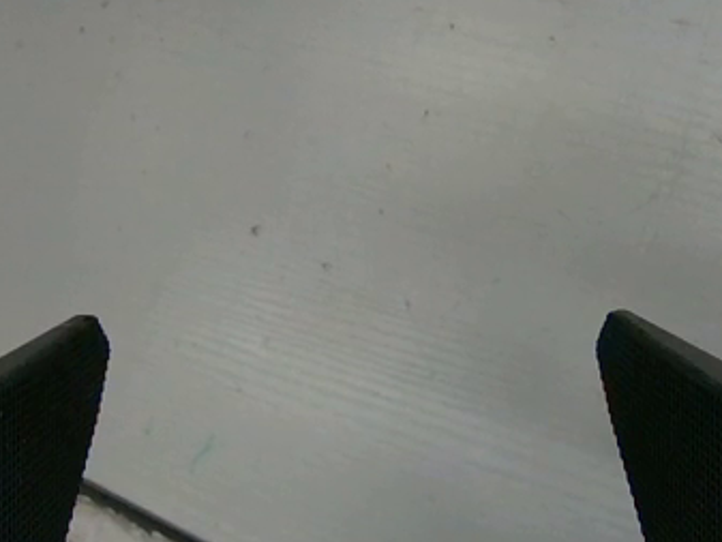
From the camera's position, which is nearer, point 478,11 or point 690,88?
point 690,88

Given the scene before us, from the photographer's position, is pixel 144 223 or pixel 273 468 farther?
pixel 144 223

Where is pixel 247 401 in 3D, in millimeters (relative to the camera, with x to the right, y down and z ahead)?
(-41, 46, 306)

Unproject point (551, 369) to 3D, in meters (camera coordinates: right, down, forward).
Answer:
(0.058, 0.030, 0.258)

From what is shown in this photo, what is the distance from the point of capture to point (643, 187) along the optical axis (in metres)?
0.248

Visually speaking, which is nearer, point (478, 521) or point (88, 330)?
point (88, 330)

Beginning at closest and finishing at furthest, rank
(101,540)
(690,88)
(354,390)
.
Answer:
1. (690,88)
2. (354,390)
3. (101,540)

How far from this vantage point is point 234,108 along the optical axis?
31.2 cm

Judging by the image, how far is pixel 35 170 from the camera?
0.356 metres

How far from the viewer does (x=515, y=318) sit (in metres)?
0.263

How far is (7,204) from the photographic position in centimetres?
36.3

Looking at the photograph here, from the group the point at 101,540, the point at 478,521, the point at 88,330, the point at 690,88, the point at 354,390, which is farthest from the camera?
the point at 101,540

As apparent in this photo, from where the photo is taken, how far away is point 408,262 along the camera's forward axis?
280mm

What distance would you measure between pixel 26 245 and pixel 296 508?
0.163 metres

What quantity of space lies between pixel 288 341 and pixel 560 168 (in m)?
0.111

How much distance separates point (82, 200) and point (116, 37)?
2.68 inches

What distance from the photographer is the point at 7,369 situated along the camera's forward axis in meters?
0.115

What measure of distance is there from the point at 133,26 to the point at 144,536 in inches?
7.83

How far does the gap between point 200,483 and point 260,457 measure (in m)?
0.028

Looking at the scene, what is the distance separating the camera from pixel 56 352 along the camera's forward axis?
0.415 feet

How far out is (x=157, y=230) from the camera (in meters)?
0.326

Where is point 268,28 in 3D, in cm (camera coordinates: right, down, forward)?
(-3.4, -8.9, 30.6)

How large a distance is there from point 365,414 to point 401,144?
0.091 metres
